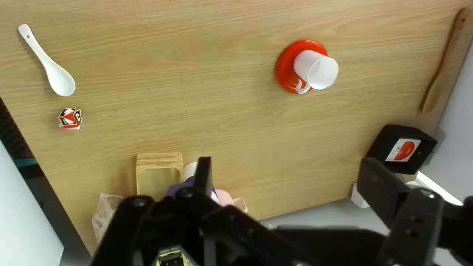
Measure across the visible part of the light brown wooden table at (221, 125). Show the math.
Physical size ≈ 120.1 cm
Edges: (18, 125), (436, 125)
Size in the image = 436 - 18 = 418 px
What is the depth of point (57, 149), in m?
0.636
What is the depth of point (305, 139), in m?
0.812
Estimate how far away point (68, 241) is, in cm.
84.6
